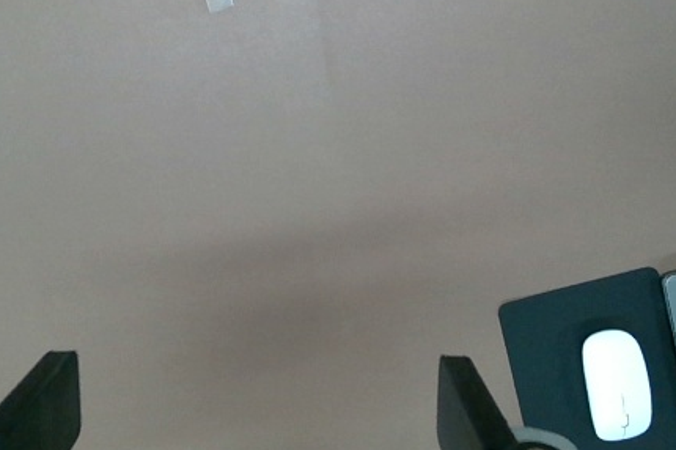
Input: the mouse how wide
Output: 6 centimetres
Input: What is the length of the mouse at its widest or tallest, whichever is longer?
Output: 11 centimetres
